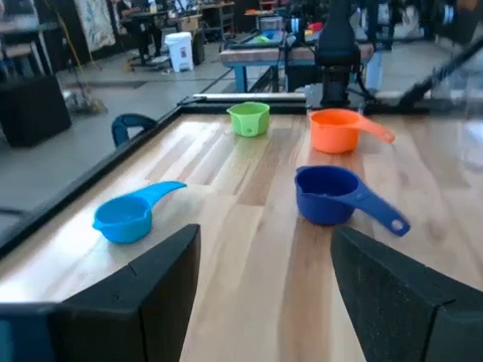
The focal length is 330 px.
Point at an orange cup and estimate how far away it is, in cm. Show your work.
Position in the image: (331, 142)
Opposite edges: (310, 132), (385, 127)
Size in the image = sqrt((385 - 310)^2 + (132 - 127)^2) = 75 px
True size ≈ 11.9 cm
Depth = focal length * true size / size in the image = 330 * 11.9 / 75 = 52.4 cm
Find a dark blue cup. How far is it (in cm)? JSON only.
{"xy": [331, 205], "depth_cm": 36.3}
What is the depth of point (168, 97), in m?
4.07
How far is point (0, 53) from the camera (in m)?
3.12
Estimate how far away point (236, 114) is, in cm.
64.4
